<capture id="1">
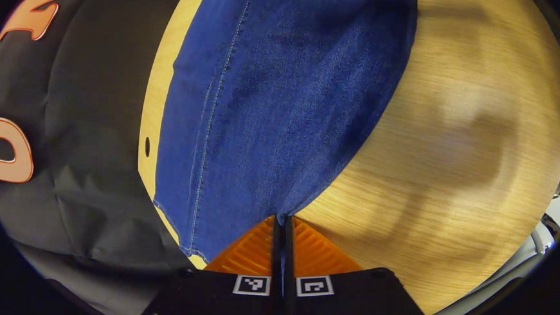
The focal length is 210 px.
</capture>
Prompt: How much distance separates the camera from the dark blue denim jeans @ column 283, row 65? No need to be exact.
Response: 14 centimetres.

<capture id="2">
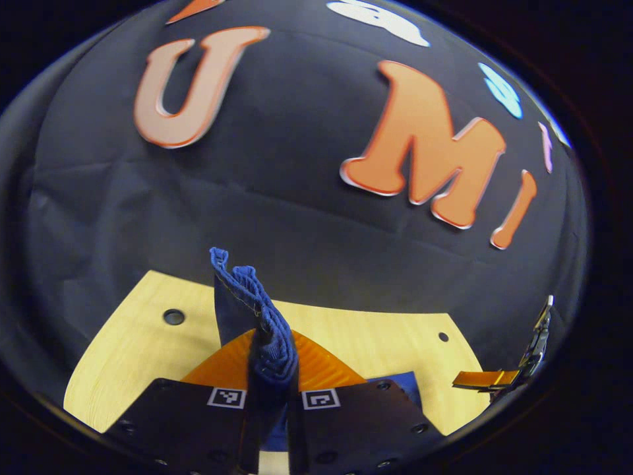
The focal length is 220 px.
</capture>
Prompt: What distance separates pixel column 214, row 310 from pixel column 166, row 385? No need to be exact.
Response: 49 centimetres.

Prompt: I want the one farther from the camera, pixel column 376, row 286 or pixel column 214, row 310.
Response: Pixel column 376, row 286.

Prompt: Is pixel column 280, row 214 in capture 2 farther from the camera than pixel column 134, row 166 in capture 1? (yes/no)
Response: No.

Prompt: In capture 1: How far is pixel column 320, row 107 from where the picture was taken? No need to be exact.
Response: 12 centimetres.

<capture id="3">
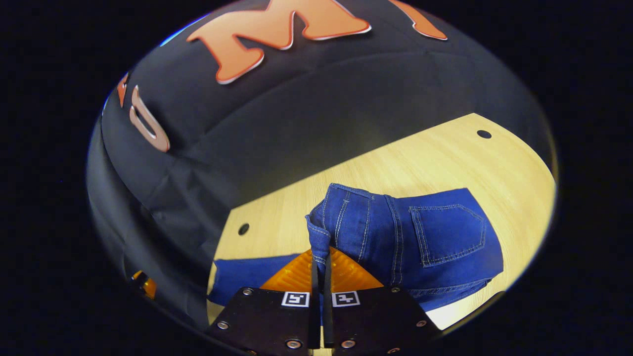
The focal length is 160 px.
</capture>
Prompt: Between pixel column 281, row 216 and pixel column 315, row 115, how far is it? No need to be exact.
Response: 31 centimetres.

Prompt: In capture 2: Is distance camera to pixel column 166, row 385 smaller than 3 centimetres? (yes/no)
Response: No.

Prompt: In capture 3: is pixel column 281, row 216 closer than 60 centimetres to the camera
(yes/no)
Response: Yes.

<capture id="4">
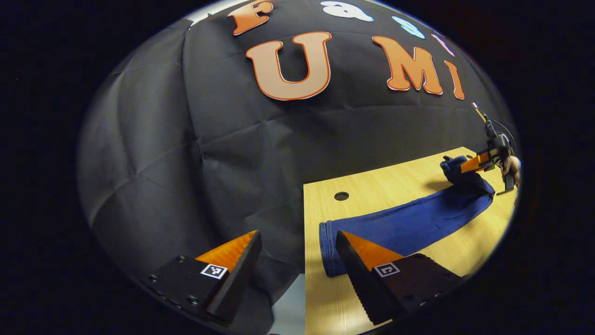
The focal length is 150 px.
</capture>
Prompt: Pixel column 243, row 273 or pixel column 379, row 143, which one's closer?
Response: Pixel column 243, row 273.

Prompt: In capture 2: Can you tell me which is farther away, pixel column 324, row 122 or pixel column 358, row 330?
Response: Pixel column 358, row 330.

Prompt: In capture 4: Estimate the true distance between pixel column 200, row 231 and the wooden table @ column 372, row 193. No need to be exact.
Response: 61 centimetres.

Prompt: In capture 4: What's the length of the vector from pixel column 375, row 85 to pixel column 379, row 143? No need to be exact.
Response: 27 centimetres.

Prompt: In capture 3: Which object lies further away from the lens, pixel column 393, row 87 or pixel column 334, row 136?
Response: Pixel column 334, row 136.

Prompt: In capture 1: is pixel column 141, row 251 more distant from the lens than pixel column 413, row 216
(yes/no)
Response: Yes.

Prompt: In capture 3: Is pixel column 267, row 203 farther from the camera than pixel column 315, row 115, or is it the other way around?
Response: Pixel column 267, row 203.

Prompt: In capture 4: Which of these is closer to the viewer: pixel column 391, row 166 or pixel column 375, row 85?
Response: Pixel column 375, row 85.

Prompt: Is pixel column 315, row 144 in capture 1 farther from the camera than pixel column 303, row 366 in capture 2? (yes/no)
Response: Yes.

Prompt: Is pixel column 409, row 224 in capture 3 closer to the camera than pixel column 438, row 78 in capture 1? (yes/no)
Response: No.

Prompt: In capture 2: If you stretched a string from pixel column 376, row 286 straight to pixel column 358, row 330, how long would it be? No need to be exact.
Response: 16 centimetres.

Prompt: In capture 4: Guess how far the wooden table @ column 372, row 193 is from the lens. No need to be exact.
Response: 49 centimetres.

